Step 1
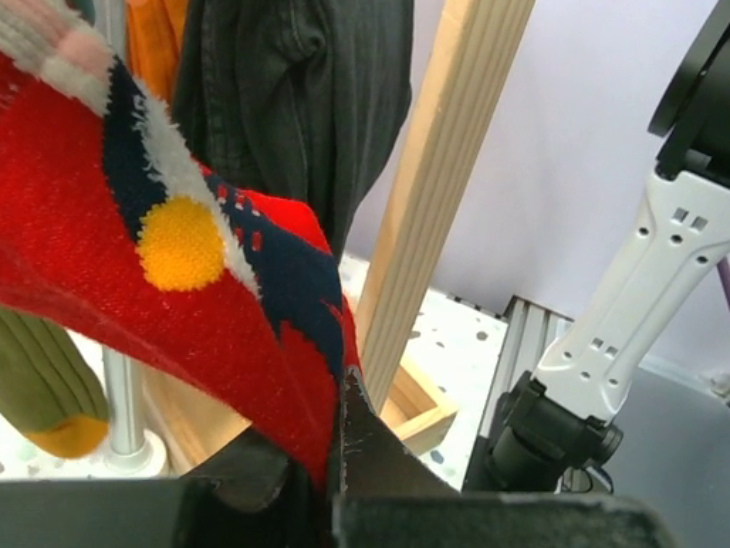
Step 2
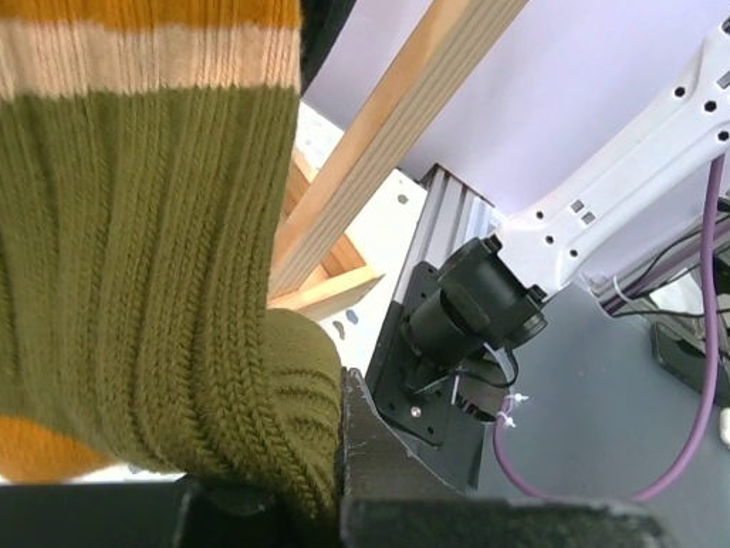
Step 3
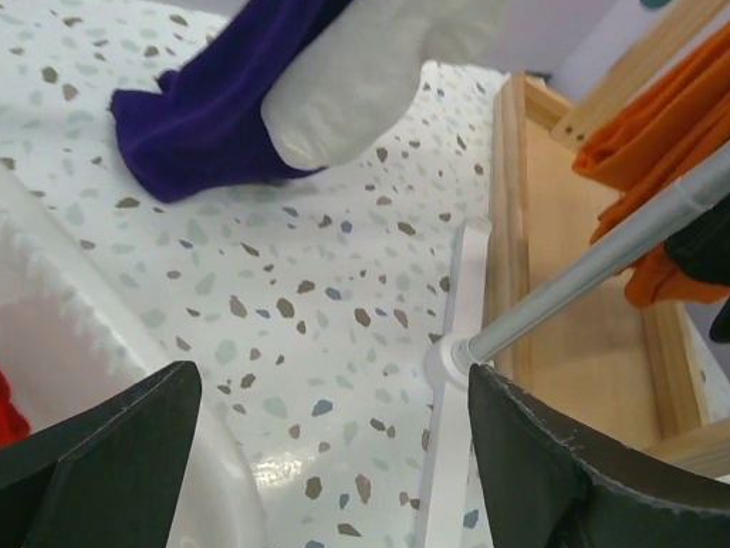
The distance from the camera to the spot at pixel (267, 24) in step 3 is 15.4 inches.
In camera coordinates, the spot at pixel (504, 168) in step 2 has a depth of 28.2 inches.
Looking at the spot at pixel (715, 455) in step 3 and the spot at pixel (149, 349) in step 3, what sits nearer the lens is the spot at pixel (149, 349) in step 3.
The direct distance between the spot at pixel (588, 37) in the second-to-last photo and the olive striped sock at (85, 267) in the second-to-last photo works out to 25.0 inches.
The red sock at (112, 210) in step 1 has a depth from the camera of 2.3 inches.
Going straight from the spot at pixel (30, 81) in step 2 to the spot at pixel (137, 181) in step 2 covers 0.7 inches.
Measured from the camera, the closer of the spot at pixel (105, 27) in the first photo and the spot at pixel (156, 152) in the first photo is the spot at pixel (156, 152) in the first photo.
